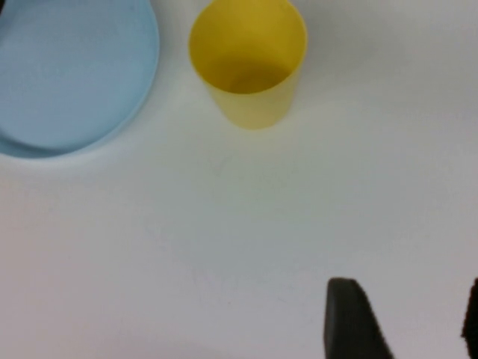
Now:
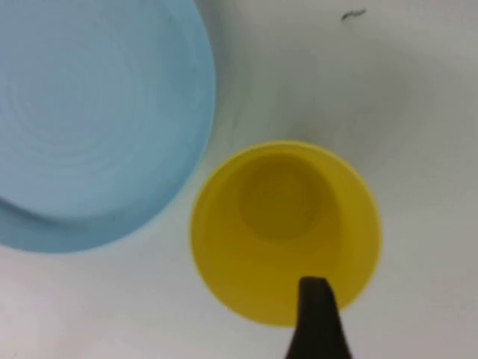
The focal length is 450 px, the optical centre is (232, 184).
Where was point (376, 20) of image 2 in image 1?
out of view
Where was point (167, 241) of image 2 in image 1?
[184, 153]
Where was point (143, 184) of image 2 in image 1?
[162, 112]
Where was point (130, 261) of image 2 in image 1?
[157, 174]
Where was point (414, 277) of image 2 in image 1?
[375, 142]
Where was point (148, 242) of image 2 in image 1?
[170, 157]
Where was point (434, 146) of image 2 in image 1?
[361, 51]
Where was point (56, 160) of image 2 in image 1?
[99, 110]
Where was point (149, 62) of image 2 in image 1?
[159, 36]
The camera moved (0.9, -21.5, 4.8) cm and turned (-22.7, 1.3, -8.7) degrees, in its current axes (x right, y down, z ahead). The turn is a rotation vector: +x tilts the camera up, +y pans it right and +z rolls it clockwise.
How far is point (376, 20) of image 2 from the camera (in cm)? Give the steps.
Same point in image 1: out of view, so can't triangulate
Depth by eye ≈ 26.4 cm
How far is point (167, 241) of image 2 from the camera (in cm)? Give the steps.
Same point in image 1: (184, 153)
Lens distortion: small
With the camera's turn undone = (184, 153) rotated by (22.7, -1.3, 8.7) degrees = (188, -51)
Shift in y = -51 − 241 = -292 px
Pixels from centre = -51 − 184 = -235 px
Depth = (focal length × move down − pixels from centre × move ahead) ÷ shift = (450 × (-21.5) − (-235) × 4.8) ÷ (-292) = (-9675 − (-1128)) ÷ (-292) = -8547 ÷ (-292) = 29.3 cm
